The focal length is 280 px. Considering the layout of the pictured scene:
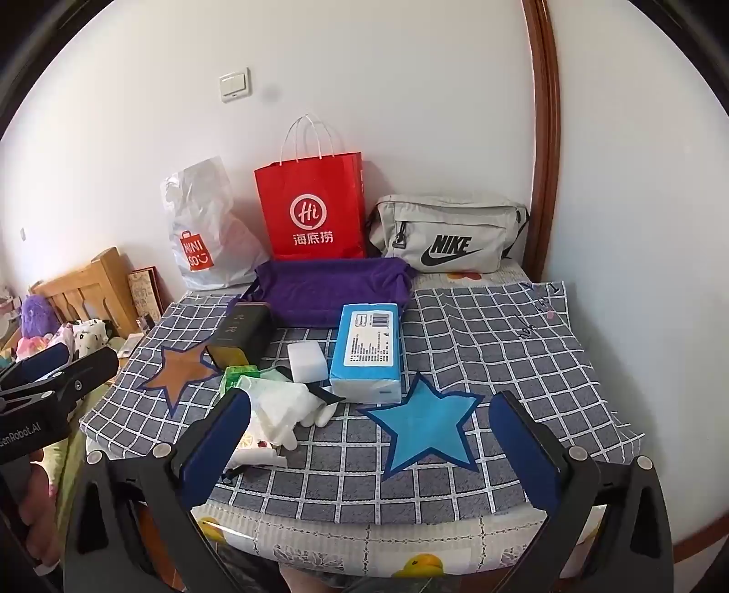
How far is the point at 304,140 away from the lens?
23.73 inches

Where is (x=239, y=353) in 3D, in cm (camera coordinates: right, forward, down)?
(-20.1, 39.7, 6.7)

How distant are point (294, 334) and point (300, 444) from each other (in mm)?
225

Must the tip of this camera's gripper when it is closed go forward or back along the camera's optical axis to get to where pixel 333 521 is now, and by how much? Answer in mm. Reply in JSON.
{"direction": "forward", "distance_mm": 107}

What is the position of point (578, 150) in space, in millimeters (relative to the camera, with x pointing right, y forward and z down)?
(495, 447, -379)

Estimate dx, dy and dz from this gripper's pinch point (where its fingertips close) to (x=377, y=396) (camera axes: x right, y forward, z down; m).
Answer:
(0.008, 0.231, 0.077)

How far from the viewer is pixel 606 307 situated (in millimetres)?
446

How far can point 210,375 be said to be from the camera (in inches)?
16.65

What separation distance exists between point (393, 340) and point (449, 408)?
0.398 feet

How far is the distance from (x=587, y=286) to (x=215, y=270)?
2.908ft

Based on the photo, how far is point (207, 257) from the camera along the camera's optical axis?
57.0 cm

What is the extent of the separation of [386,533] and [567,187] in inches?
31.14

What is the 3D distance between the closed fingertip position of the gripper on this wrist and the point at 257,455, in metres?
0.227

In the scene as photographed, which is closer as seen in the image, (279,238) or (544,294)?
(544,294)

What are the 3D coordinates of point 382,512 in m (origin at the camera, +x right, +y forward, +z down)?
(0.013, 0.244, 0.215)

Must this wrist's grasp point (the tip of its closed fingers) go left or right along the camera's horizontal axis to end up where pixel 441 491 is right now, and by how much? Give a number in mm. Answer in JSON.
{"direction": "right", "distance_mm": 78}

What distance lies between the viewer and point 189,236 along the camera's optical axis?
53.4 centimetres

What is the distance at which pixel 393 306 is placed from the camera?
451 millimetres

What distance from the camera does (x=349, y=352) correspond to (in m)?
0.375

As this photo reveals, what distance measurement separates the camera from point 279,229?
2.061 ft

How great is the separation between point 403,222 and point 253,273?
38.0 cm

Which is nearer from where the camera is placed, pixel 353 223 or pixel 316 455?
pixel 316 455

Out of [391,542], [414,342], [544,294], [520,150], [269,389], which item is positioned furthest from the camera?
[520,150]

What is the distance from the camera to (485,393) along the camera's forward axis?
0.361 meters

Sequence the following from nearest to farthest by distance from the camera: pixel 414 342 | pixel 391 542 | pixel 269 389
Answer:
pixel 391 542, pixel 269 389, pixel 414 342

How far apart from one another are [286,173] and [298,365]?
422 millimetres

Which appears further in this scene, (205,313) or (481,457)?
(205,313)
